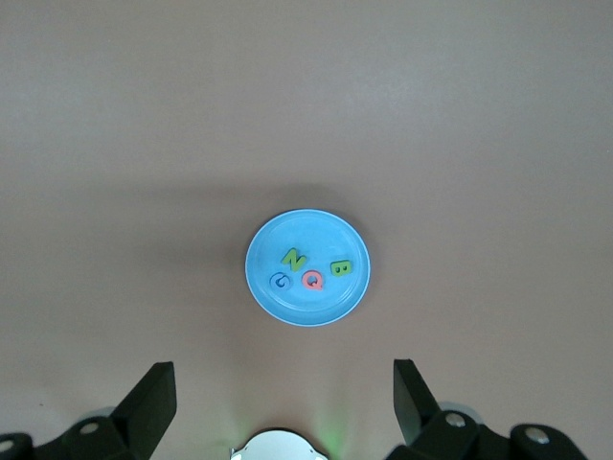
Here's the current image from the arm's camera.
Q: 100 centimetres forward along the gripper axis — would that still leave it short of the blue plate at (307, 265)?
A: No
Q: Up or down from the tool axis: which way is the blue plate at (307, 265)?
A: Down
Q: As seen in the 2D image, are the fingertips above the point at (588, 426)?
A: Yes
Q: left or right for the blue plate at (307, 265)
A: Right
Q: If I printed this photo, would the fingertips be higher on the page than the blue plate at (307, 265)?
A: No
